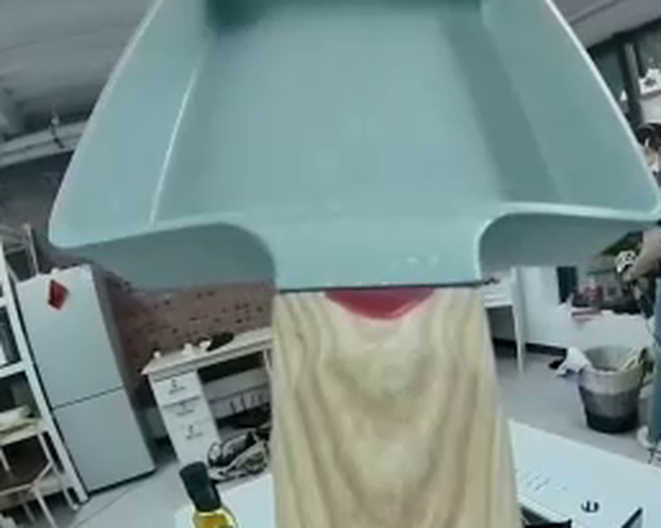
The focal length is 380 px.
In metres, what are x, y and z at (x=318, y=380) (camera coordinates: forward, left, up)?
(0.078, 0.003, -0.024)

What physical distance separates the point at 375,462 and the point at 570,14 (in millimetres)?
3497

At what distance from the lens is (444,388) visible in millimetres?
73

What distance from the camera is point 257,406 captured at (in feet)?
10.871

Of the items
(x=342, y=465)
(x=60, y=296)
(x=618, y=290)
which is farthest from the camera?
(x=618, y=290)

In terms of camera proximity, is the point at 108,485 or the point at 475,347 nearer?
the point at 475,347

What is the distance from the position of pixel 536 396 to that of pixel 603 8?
2.903 meters

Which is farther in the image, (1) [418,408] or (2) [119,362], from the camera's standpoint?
(2) [119,362]

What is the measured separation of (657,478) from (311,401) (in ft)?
2.129

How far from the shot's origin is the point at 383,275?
8.3 cm

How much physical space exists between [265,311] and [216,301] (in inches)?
16.96

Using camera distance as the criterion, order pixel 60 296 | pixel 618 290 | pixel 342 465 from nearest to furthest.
pixel 342 465
pixel 60 296
pixel 618 290

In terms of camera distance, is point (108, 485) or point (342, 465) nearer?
point (342, 465)

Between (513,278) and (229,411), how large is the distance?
2.777 metres

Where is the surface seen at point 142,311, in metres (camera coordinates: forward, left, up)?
(3.132, 1.545, -0.342)

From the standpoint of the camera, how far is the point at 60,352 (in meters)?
2.373

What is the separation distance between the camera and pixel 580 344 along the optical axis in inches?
114.08

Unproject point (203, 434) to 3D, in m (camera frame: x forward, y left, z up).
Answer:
(2.697, 0.978, -1.215)

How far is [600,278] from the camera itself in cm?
302.9

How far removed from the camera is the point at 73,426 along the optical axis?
2350 millimetres

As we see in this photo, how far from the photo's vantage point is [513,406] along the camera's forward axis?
7.749ft

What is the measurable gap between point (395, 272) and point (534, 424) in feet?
8.212

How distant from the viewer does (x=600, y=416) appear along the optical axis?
5.457 ft
